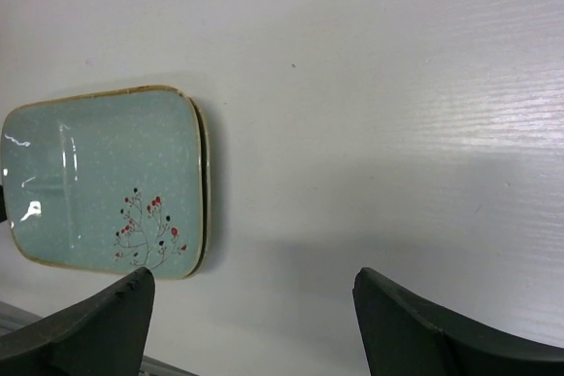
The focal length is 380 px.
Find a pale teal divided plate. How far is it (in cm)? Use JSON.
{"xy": [105, 170], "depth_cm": 29.9}
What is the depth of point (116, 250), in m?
0.302
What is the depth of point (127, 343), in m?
0.117
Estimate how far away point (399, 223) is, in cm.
21.6
